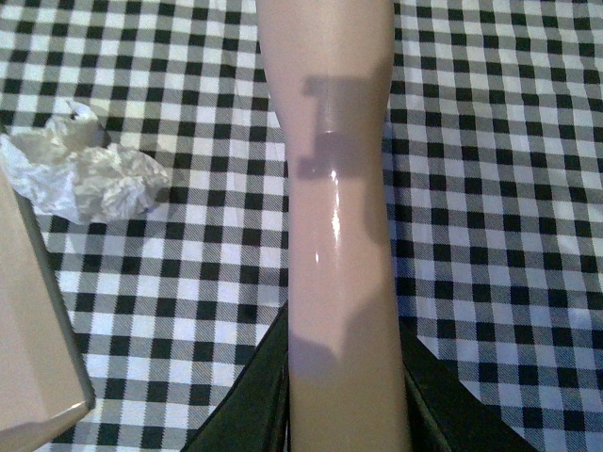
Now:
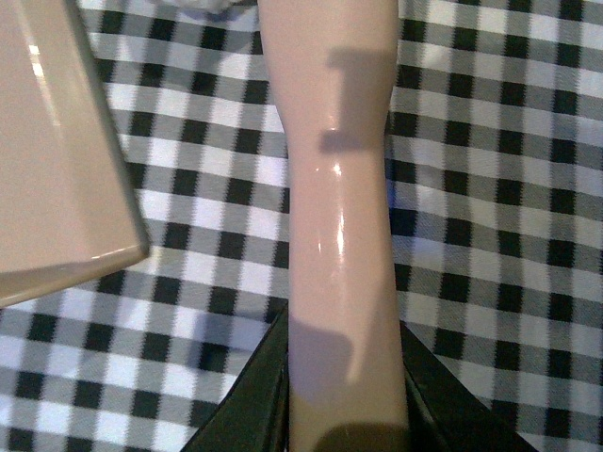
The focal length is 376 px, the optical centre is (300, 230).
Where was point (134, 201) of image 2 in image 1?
[81, 366]
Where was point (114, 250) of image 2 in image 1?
[67, 408]
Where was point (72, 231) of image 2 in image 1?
[34, 395]
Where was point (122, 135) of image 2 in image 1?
[70, 314]
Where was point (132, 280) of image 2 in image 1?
[82, 428]
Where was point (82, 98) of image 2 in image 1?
[39, 289]
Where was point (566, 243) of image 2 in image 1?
hidden
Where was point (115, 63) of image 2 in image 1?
[63, 258]
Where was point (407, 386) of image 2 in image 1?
on the gripper
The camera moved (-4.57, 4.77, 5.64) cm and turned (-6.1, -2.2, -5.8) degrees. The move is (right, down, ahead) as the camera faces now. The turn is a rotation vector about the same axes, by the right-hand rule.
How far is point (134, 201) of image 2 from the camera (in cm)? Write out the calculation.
Same point in image 1: (81, 366)
Lens distortion: small
Corrected for the turn = (81, 366) rotated by (6.1, 2.2, 5.8) degrees = (96, 299)
Parallax in y = 299 - 201 = 98 px
Pixels from centre = 299 - 230 = 69 px
Depth = (focal length * move down - pixels from centre * move ahead) / parallax = (376 * 4.77 - 69 * 5.64) / 98 = (1793.52 - 389.16) / 98 = 1404.36 / 98 = 14.3 cm
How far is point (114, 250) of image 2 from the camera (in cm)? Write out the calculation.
Same point in image 1: (67, 408)
Lens distortion: small
Corrected for the turn = (67, 408) rotated by (6.1, 2.2, 5.8) degrees = (81, 336)
Parallax in y = 336 - 250 = 86 px
Pixels from centre = 336 - 230 = 106 px
Depth = (focal length * move down - pixels from centre * move ahead) / parallax = (376 * 4.77 - 106 * 5.64) / 86 = (1793.52 - 597.84) / 86 = 1195.68 / 86 = 13.9 cm
